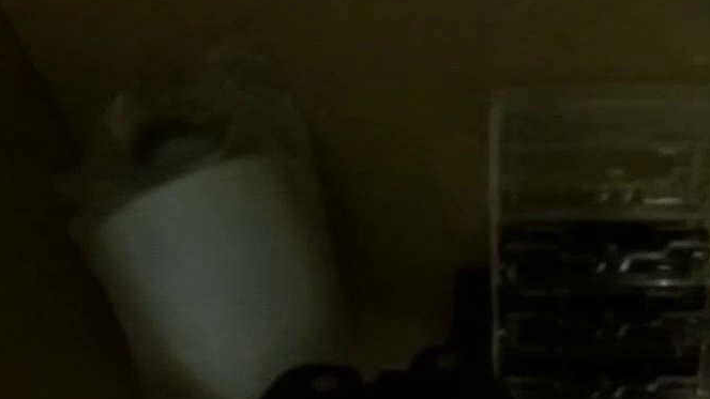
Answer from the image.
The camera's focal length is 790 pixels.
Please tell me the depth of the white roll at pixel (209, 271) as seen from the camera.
~13.4cm
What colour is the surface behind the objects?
Dark brown
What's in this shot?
A dark, blurry view of a white roll-like object in clear plastic on the left and a clear, layered plastic container on the right, with dark shapes at the bottom edge.
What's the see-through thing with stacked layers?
A clear plastic container
